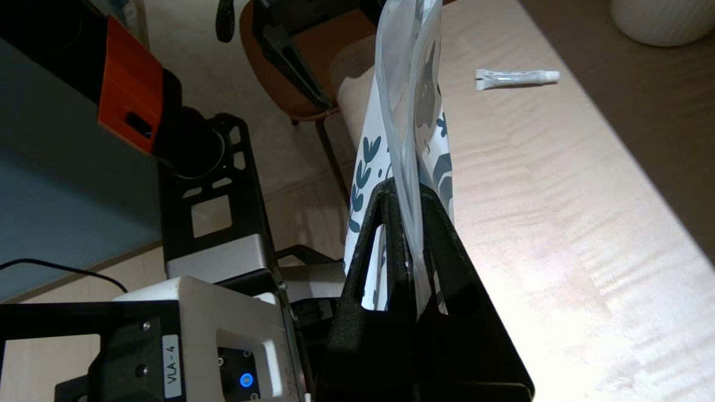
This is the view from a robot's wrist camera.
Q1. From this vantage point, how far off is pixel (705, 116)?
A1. About 32.3 cm.

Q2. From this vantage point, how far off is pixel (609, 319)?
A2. About 28.2 cm.

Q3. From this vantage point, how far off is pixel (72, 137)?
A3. About 92.0 cm.

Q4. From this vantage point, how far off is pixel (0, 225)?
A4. About 99.2 cm.

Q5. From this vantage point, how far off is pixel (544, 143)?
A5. About 34.5 cm.

